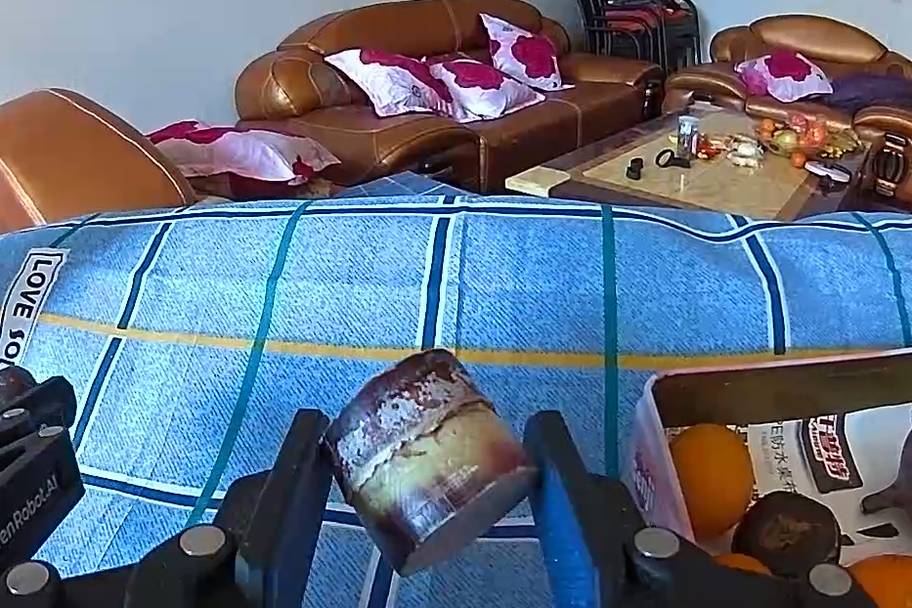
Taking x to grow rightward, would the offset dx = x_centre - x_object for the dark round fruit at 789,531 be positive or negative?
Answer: Negative.
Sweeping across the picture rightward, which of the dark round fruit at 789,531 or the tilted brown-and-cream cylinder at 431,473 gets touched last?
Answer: The dark round fruit.
